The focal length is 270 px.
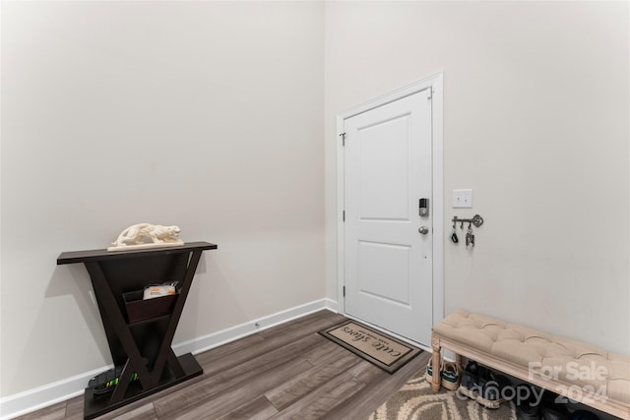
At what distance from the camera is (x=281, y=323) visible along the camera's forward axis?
2561mm

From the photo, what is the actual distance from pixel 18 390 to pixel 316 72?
10.8 feet

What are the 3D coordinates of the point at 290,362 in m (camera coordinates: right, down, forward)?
(-0.18, 1.11, 1.92)

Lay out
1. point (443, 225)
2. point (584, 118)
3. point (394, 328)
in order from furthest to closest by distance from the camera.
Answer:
point (394, 328)
point (443, 225)
point (584, 118)

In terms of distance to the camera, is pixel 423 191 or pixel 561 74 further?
pixel 423 191

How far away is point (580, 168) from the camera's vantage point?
4.66 ft

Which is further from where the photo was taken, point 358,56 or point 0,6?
point 358,56

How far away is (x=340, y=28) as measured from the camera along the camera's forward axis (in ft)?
9.09

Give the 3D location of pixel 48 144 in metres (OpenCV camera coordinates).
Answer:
(-1.55, -0.38, 1.54)

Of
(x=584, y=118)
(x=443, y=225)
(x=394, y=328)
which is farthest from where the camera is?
(x=394, y=328)

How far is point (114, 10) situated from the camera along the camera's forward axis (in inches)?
68.6

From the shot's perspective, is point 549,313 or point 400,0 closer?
point 549,313

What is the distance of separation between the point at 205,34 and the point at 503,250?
2.69 m

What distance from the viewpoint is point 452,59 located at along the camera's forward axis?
1.91m

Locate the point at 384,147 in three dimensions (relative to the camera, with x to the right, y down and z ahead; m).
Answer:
(0.62, -0.56, 2.36)

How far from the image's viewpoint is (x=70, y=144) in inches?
63.1

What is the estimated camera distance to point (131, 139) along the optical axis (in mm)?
1799

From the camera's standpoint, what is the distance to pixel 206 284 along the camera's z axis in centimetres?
212

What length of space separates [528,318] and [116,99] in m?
2.94

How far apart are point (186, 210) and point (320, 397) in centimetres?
157

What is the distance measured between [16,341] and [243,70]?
7.79ft

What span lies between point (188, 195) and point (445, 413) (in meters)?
2.15

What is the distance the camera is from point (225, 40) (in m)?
2.22
